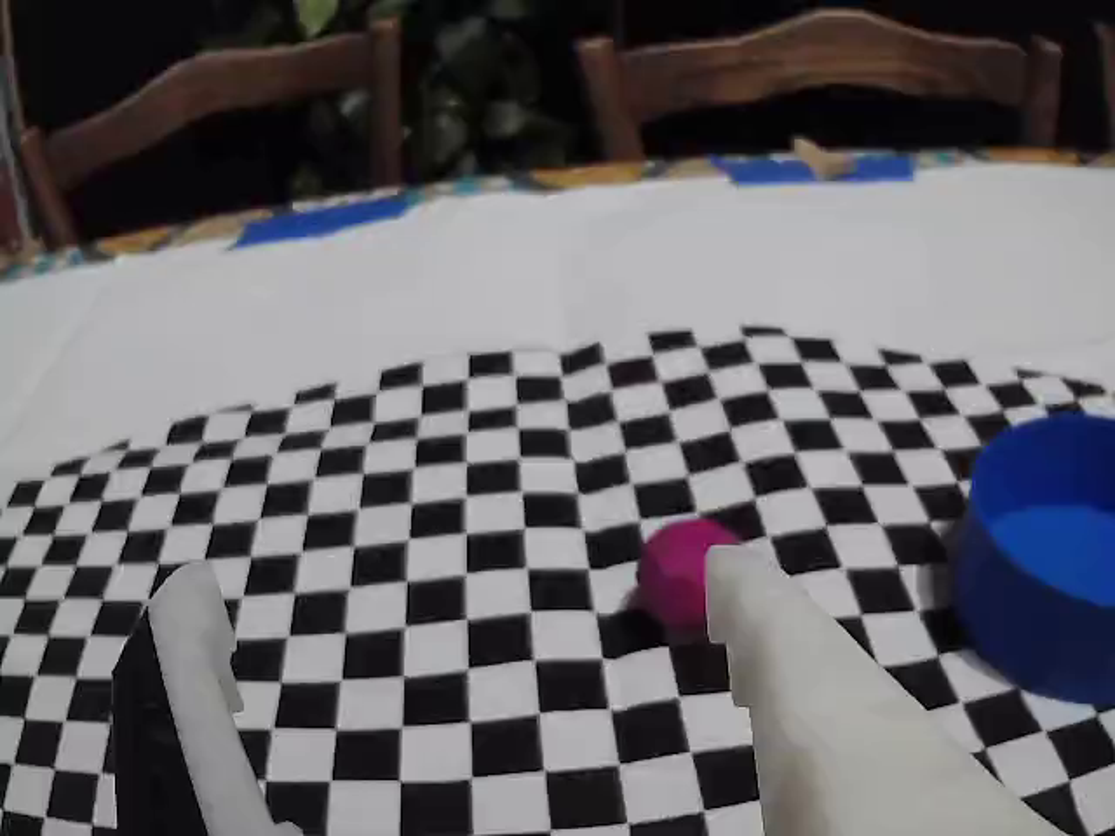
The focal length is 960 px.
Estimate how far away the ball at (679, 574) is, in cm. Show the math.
True size ≈ 3.3 cm
Endpoints: (661, 624), (701, 518)
Apparent size = √((701 - 661)² + (624 - 518)²) = 113 px
Depth = focal length × true size / apparent size = 960 × 3.3 / 113 = 28.0 cm
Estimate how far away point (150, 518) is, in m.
0.336
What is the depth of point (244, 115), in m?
0.979
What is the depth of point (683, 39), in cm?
106.2
